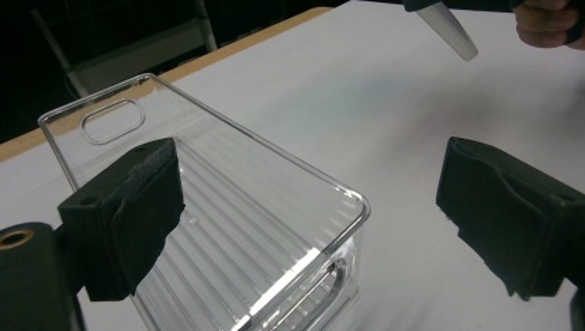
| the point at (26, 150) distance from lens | 38 cm |
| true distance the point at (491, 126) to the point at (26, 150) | 54 cm |
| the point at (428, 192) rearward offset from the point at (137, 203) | 16 cm |
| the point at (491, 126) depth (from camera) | 29 cm |
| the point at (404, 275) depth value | 19 cm |
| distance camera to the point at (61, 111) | 25 cm |
